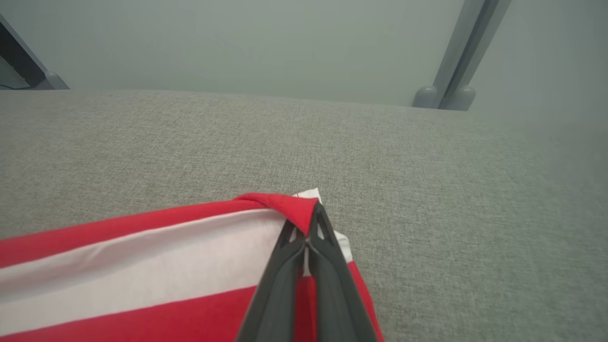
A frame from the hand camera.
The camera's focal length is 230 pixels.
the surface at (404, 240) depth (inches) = 4.9
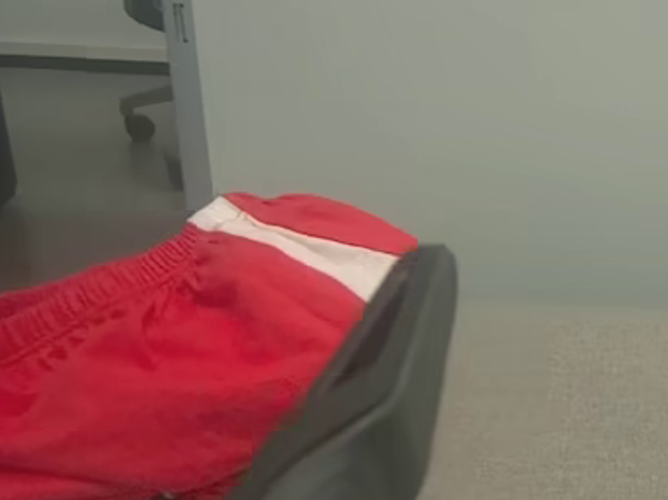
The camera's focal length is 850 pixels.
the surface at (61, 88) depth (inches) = 114.5
